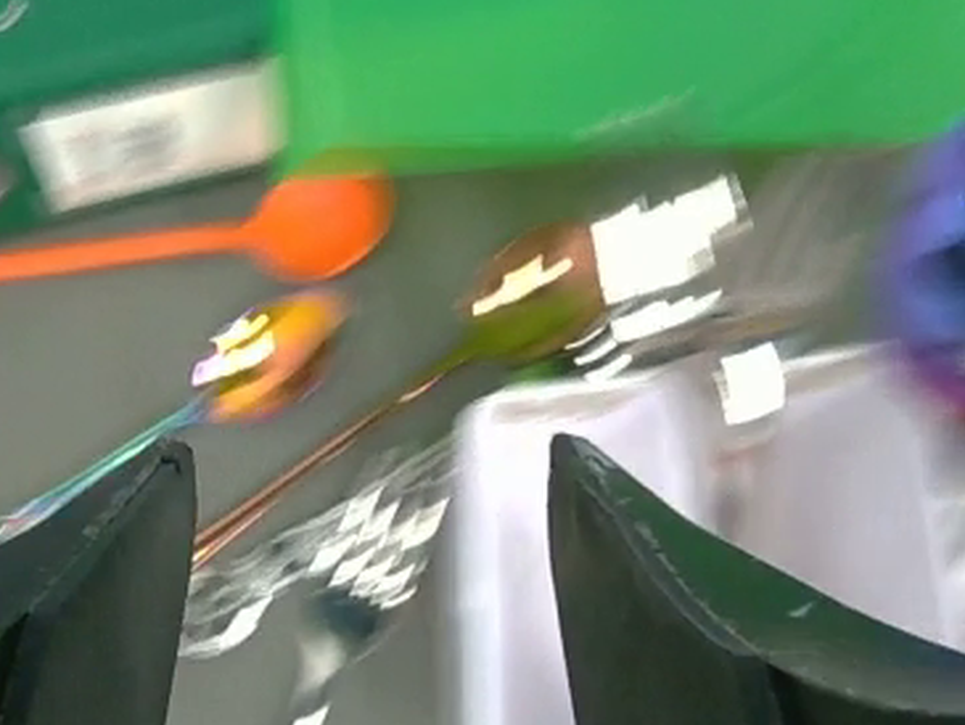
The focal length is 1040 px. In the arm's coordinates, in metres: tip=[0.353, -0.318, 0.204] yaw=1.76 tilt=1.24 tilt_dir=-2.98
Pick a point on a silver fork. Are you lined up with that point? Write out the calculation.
Silver fork: pixel (355, 599)
Spot straight below the gripper: (330, 605)
Gap right in the image ≈ 0.007 m
Gap up in the image ≈ 0.002 m
Image right, in the arm's axes = (cos(yaw), sin(yaw)) = (cos(1.76), sin(1.76)) = (-0.188, 0.982)
Image up, in the arm's axes = (-sin(yaw), cos(yaw)) = (-0.982, -0.188)
Move = gap right * image right + gap up * image up = 0.007 * (-0.188, 0.982) + 0.002 * (-0.982, -0.188) = (-0.003, 0.006) m
Target = tip + move = (0.353, -0.318) + (-0.003, 0.006) = (0.350, -0.312) m
Distance to move = sqrt((-0.003)^2 + 0.006^2) = 0.007 m
Lined up (within 0.02 m)? 0.007 < 0.02, so yes
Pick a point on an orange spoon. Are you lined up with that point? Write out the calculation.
Orange spoon: pixel (313, 228)
Spot straight below the gripper: (330, 605)
Gap right in the image ≈ -0.007 m
Gap up in the image ≈ 0.121 m
Image right, in the arm's axes = (cos(yaw), sin(yaw)) = (cos(1.76), sin(1.76)) = (-0.188, 0.982)
Image up, in the arm's axes = (-sin(yaw), cos(yaw)) = (-0.982, -0.188)
Move = gap right * image right + gap up * image up = -0.007 * (-0.188, 0.982) + 0.121 * (-0.982, -0.188) = (-0.118, -0.030) m
Target = tip + move = (0.353, -0.318) + (-0.118, -0.030) = (0.235, -0.348) m
Distance to move = sqrt((-0.118)^2 + (-0.030)^2) = 0.122 m
Lined up (within 0.02 m)? 0.122 >= 0.02, so no
